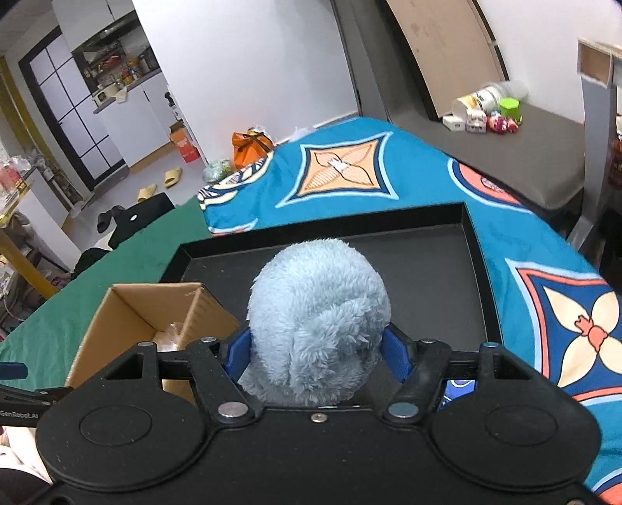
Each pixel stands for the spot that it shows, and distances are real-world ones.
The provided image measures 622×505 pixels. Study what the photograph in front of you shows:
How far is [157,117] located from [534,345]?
2.773 metres

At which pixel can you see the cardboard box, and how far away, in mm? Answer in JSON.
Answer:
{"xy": [128, 311], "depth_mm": 299}

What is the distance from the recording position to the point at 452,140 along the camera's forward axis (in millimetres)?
511

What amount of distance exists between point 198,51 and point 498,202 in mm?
1379

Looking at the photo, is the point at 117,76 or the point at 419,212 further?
the point at 117,76

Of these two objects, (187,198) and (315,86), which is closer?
(315,86)

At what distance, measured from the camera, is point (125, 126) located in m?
1.934

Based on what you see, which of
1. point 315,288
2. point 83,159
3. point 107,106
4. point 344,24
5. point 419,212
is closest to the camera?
point 315,288

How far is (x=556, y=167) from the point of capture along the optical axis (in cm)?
37.5

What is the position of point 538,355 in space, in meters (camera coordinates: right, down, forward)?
(0.200, 0.091, 0.198)

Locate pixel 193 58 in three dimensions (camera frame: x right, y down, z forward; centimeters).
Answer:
(-58.8, -92.4, 102.8)

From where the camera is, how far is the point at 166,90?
1915 millimetres

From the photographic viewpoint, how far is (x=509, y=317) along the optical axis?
23.0cm

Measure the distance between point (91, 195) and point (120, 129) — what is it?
0.960 metres

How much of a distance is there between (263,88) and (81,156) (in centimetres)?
249.1

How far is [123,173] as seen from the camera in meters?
2.382

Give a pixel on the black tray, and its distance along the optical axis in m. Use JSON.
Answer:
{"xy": [476, 272], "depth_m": 0.266}

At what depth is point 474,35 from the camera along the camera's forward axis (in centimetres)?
54.1

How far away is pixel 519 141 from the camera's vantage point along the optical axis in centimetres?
45.7

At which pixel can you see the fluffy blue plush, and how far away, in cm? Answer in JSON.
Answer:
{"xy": [317, 319], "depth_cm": 11.7}
